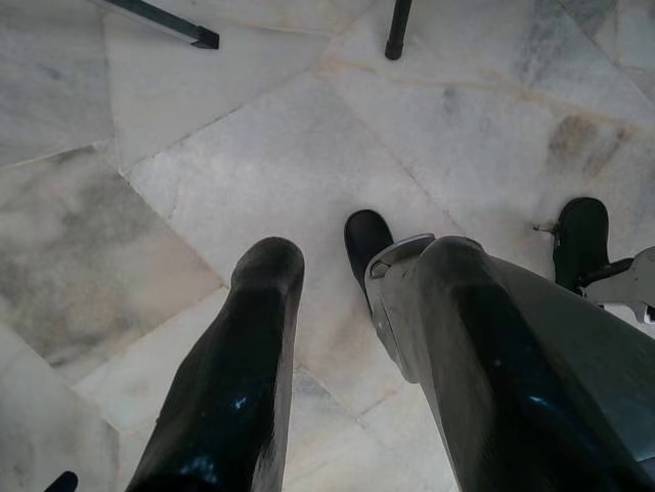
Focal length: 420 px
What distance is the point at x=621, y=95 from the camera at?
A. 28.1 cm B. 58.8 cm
B

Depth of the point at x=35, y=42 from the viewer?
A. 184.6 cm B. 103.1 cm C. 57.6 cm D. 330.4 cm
C

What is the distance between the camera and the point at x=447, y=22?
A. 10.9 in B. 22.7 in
B

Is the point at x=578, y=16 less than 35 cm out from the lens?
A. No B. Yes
A

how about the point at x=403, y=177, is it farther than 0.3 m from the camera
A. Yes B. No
A

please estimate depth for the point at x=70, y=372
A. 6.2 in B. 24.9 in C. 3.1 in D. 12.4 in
B

